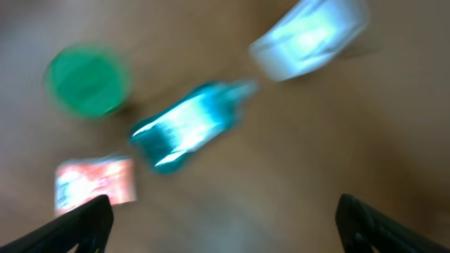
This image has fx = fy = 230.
[request] State the lateral offset of the green lid with respect to the gripper tips.
[A] 12.8 centimetres left
[B] 12.8 centimetres right
[reply] [A] 12.8 centimetres left
[request] Up or down in the image to point at the green lid?
[A] down
[B] up
[reply] [B] up
[request] would 10 centimetres of forward travel leave the gripper short of the green lid
[A] Yes
[B] No
[reply] [A] Yes
